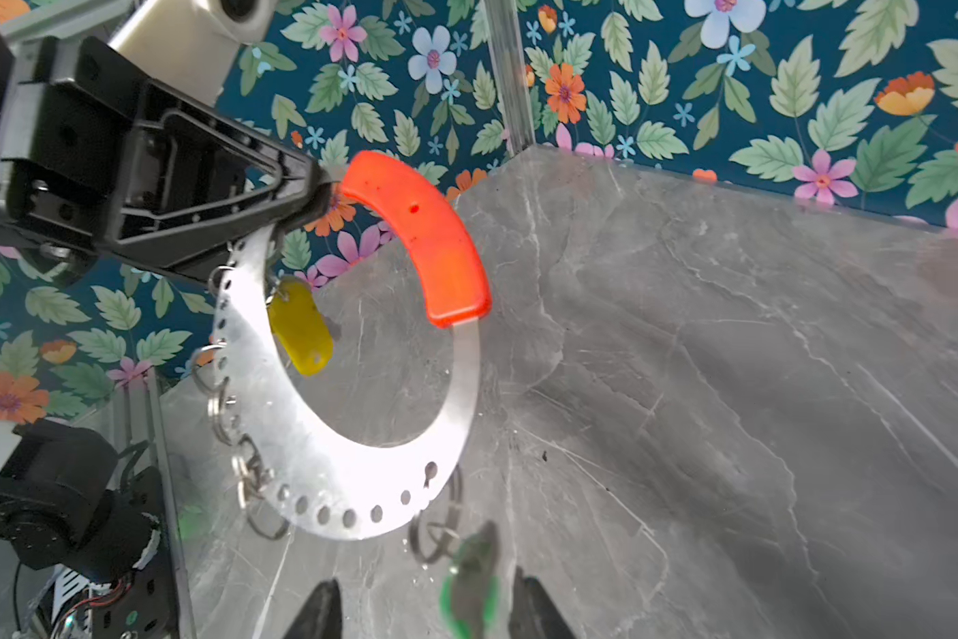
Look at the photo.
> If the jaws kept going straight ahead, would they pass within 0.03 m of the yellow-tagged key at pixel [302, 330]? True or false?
False
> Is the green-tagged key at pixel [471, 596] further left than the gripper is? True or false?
False
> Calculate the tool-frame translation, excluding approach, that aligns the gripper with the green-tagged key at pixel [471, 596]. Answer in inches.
1.4 in to the right, then 8.4 in down
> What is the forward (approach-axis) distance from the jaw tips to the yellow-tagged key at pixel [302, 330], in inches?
3.9 in
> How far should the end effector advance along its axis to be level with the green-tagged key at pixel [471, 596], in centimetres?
15.3 cm
